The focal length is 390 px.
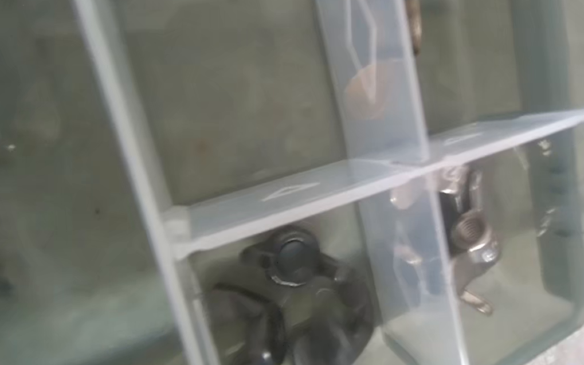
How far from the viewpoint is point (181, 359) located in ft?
0.456

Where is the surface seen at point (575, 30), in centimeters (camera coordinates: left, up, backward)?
(-14.3, 7.2, -17.3)

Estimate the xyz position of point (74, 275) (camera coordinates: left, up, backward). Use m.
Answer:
(0.064, -0.027, -0.131)

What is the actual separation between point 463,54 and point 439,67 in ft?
0.044

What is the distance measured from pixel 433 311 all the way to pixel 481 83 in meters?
0.100

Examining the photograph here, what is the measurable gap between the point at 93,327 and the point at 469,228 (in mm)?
134

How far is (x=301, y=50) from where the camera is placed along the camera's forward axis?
0.141 meters

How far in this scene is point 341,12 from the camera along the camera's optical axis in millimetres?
123

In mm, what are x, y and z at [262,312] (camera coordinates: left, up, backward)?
(9, -44, -141)

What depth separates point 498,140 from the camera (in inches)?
3.87

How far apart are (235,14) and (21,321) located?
0.355 ft

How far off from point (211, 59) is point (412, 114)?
0.072 meters

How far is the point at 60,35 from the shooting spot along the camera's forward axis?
0.126 meters

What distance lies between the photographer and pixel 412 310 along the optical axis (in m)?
0.125

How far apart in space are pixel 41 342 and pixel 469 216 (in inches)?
5.83

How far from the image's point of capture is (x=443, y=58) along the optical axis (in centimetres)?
15.3

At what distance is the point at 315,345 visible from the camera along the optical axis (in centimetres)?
14.2

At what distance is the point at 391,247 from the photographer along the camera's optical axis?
13.2cm
